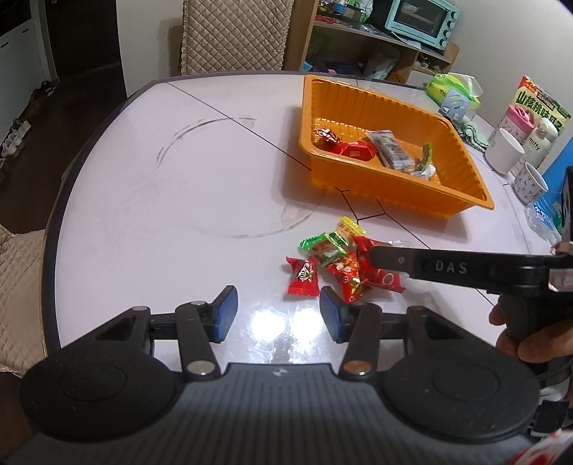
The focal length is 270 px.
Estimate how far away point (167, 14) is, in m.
0.847
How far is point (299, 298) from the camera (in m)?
0.240
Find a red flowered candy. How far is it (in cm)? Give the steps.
Pixel: (305, 283)
Edge pixels: (302, 259), (303, 295)
Size in the image = √((303 − 302)² + (295 − 259)²) = 36 px
Actual size ≈ 3.3 cm
Depth = focal length × actual size / size in the image = 270 × 3.3 / 36 = 24.8 cm
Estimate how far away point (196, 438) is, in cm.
3.7
